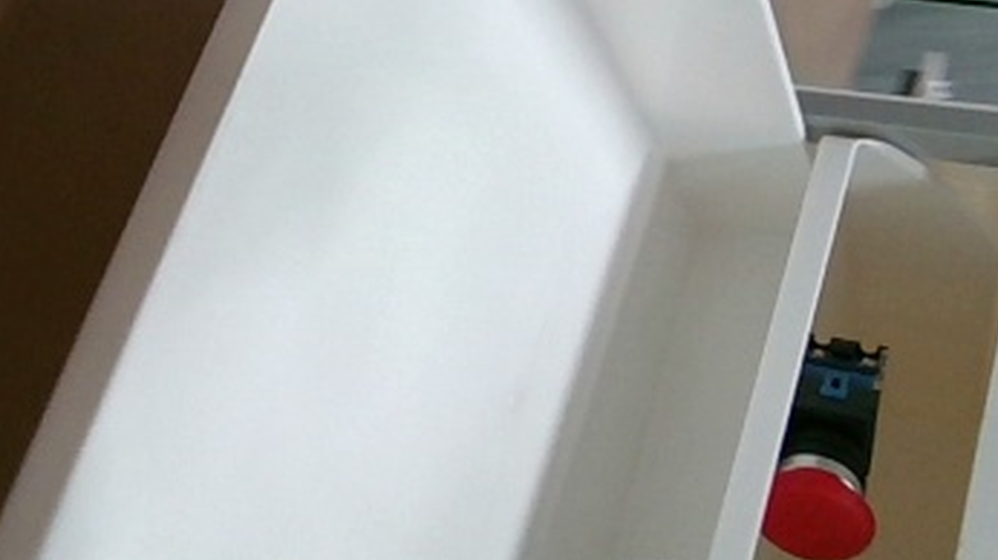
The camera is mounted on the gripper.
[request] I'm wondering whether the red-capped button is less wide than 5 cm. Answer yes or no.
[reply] yes
